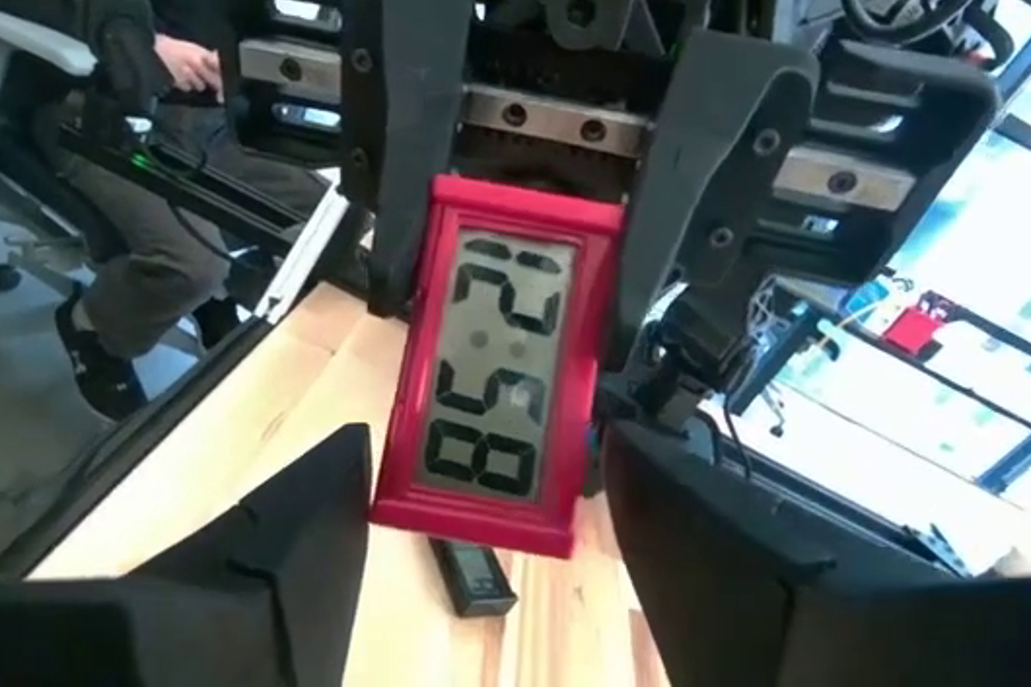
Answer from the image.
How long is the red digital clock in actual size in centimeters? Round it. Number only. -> 6
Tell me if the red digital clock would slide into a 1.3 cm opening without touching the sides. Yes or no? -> no
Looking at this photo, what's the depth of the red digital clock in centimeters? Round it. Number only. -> 10
